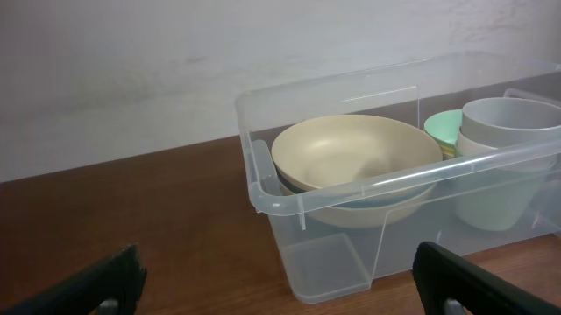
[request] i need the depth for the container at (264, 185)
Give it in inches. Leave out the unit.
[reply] 8.2
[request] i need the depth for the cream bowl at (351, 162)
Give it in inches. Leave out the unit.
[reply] 16.3
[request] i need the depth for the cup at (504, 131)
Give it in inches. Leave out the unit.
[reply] 9.3
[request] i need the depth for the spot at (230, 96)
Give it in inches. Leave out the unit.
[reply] 23.3
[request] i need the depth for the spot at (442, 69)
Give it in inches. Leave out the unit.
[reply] 17.4
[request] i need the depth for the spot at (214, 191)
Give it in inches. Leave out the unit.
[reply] 17.5
